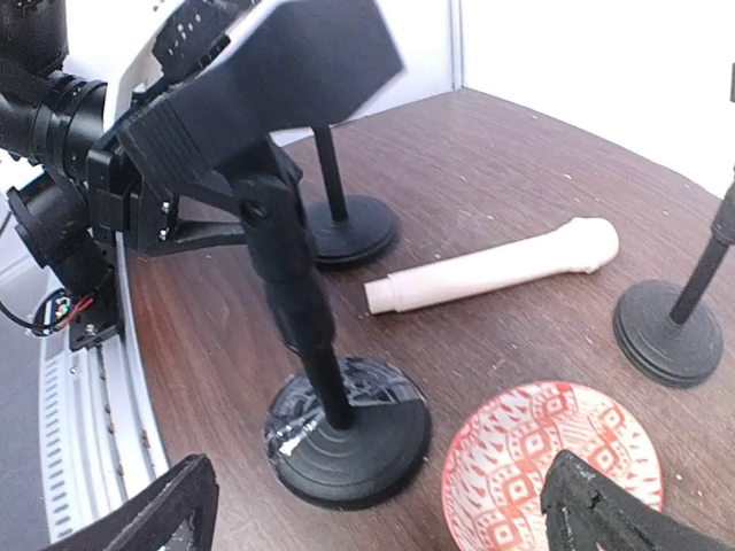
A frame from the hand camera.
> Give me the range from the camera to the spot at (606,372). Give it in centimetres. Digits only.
25.2
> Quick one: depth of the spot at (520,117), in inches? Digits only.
23.8
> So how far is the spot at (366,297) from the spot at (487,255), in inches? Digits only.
4.3
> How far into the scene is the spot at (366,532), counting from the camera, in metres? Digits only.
0.196
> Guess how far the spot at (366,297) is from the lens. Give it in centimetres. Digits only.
33.6
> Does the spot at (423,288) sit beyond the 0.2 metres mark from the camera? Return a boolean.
True
